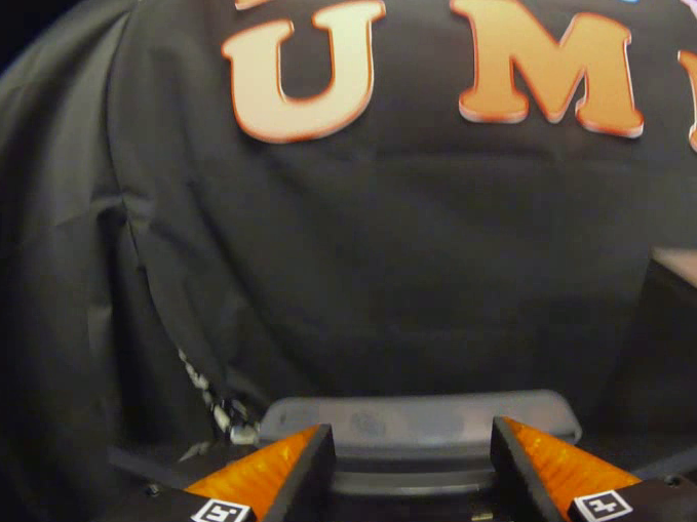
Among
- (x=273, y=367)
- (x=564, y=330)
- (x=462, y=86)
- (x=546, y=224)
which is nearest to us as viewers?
(x=462, y=86)

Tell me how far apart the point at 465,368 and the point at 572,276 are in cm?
33.4

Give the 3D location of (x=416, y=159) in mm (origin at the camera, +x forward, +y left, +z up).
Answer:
(534, -109, 201)

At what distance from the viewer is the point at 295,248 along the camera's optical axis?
2.117ft

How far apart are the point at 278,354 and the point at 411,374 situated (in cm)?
32.4

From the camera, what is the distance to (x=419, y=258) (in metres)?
0.600

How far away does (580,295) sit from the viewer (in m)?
0.554

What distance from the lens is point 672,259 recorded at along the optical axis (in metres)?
0.196

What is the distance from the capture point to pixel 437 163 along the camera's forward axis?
0.529 m

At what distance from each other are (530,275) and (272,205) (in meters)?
0.519

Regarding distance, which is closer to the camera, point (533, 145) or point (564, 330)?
point (533, 145)

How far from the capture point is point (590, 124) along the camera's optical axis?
0.430 metres

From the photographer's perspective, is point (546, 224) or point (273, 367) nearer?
point (546, 224)

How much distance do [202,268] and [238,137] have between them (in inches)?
12.72

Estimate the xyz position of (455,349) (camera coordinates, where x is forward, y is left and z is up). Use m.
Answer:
(0.657, -0.225, -0.216)

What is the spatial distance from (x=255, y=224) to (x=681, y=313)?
68.0cm

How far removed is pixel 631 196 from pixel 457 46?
46.8cm

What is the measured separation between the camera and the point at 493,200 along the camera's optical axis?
1.743 ft

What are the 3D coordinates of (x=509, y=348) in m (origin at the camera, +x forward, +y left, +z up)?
(0.630, -0.344, -0.215)

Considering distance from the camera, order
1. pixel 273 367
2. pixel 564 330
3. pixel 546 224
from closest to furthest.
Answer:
pixel 546 224 → pixel 564 330 → pixel 273 367

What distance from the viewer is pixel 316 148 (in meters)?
0.562

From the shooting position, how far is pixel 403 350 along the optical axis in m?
0.682

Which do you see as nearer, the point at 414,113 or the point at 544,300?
the point at 414,113
